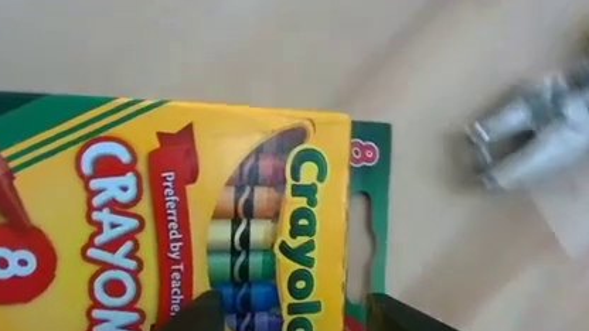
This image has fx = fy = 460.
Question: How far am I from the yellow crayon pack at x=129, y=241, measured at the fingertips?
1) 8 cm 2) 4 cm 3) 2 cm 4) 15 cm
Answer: 2)

